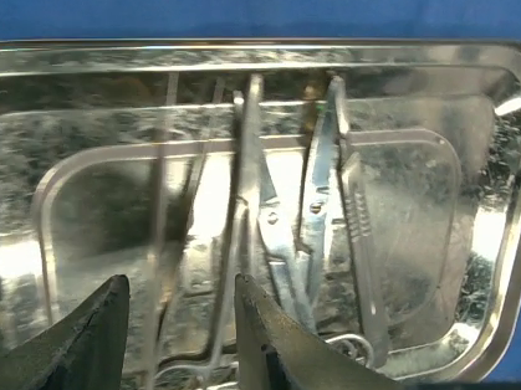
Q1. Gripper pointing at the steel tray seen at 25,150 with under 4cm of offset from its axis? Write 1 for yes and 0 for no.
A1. 0

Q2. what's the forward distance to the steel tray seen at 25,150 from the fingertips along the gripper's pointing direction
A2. 0.036m ahead.

